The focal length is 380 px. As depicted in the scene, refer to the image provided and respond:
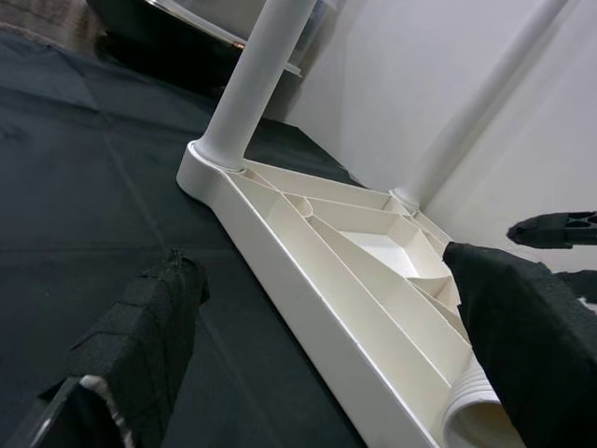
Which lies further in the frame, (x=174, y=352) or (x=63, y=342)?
(x=63, y=342)

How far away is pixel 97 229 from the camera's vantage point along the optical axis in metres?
0.220

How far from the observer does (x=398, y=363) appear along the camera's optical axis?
225 mm

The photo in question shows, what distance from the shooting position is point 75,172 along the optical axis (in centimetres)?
25.1

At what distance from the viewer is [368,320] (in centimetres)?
24.2

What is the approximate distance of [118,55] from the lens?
1.926 ft

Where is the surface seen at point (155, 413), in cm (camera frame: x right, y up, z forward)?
(-2.7, -3.5, 7.0)

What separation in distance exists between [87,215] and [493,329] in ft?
0.740

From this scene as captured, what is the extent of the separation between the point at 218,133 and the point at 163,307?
9.75 inches

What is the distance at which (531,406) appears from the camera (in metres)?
0.069

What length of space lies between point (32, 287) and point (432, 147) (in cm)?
48.8

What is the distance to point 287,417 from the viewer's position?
18.5 centimetres

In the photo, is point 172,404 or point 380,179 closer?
point 172,404

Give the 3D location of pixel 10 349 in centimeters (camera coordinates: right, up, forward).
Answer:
(-11.2, -4.8, 14.3)

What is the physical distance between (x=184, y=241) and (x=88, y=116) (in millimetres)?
165

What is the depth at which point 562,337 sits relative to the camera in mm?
62

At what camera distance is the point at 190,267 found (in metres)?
0.090

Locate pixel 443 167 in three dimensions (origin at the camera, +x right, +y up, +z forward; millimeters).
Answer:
(202, 82, 538)

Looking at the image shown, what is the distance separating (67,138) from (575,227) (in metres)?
0.361

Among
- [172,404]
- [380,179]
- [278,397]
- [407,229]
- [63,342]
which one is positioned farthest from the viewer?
[380,179]

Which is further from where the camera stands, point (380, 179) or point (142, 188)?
point (380, 179)

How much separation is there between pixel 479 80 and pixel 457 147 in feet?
0.300

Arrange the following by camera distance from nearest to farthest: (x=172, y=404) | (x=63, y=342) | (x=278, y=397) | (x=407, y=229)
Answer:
(x=172, y=404) → (x=63, y=342) → (x=278, y=397) → (x=407, y=229)
